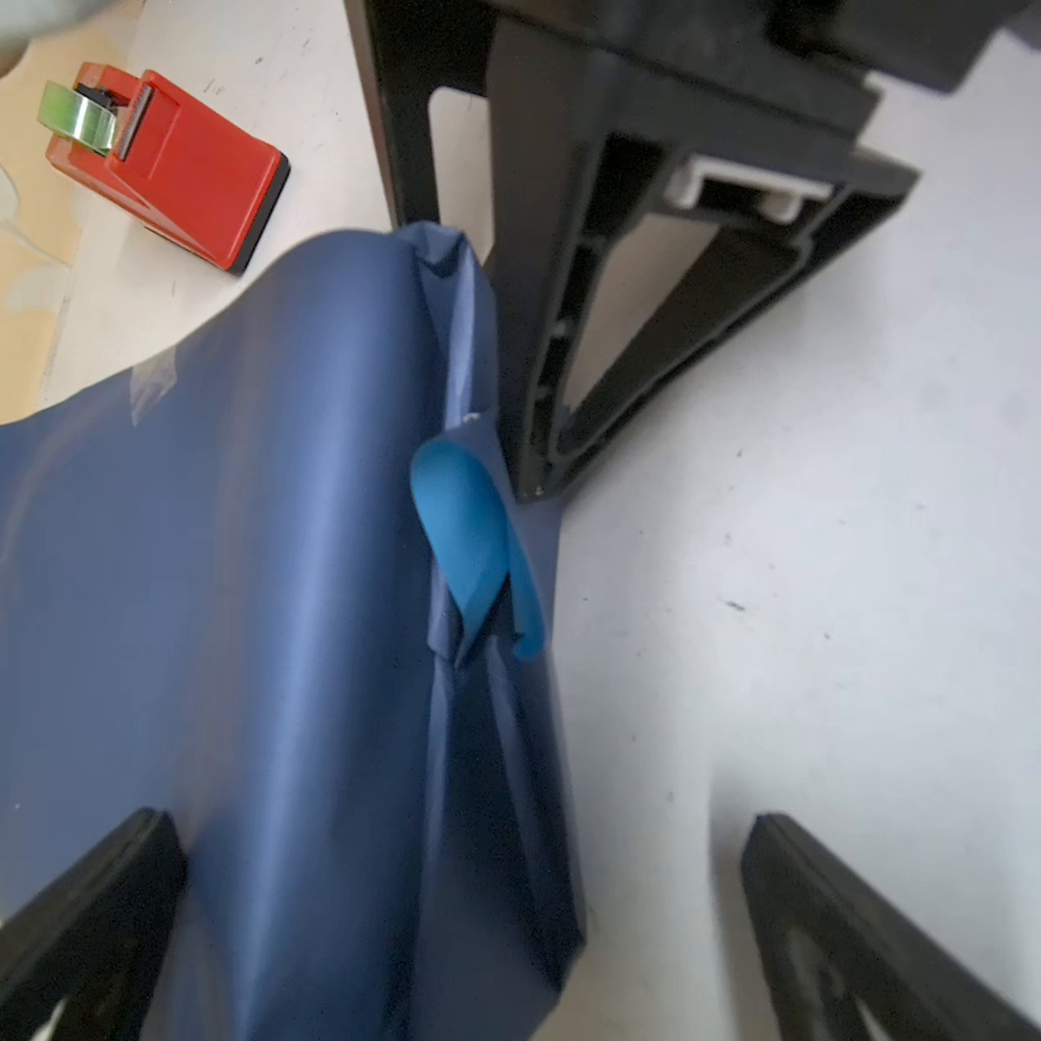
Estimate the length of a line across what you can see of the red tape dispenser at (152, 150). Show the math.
Actual size ≈ 12.5 cm
Opposite edges: (49, 85), (266, 222)
Apparent size = sqrt((266 - 49)^2 + (222 - 85)^2) = 257 px
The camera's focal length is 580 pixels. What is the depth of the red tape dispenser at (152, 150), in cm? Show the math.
Distance = focal length * actual size / apparent size = 580 * 12.5 / 257 = 28.2 cm
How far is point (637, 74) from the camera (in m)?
0.058
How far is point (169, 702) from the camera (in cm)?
11.4
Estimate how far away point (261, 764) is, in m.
0.087
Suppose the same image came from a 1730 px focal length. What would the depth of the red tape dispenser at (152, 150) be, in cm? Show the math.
Distance = focal length * actual size / apparent size = 1730 * 12.5 / 257 = 84.1 cm
